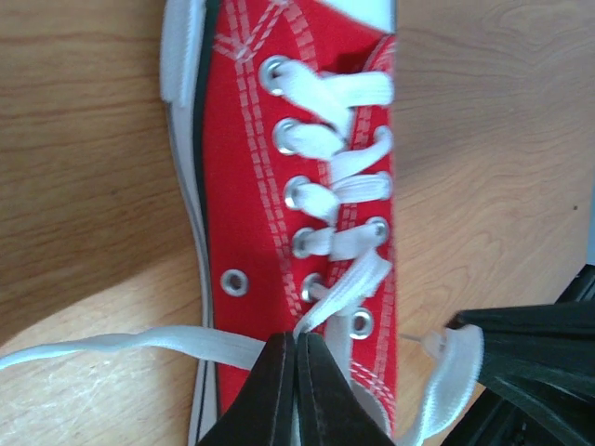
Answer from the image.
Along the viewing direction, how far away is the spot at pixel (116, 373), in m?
0.124
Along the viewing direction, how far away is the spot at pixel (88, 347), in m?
0.114
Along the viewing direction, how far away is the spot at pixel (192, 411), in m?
0.144
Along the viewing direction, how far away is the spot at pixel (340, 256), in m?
0.115
